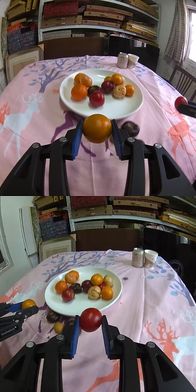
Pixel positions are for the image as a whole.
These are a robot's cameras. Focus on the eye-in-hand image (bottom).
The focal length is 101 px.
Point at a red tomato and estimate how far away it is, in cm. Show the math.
Location: (90, 319)
Endpoints: (90, 307), (90, 332)
Span in the image = 332 - 307 = 25 px
True span ~ 2.9 cm
Distance = focal length * true span / span in the image = 101 * 2.9 / 25 = 11.7 cm
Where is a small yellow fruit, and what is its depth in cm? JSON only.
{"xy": [58, 327], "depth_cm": 22.5}
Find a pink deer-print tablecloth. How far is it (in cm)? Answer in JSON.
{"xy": [164, 305], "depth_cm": 24.9}
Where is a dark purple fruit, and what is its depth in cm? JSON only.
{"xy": [53, 317], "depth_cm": 25.4}
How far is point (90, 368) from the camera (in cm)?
15.8
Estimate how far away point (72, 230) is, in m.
1.193
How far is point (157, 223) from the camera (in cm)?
84.0
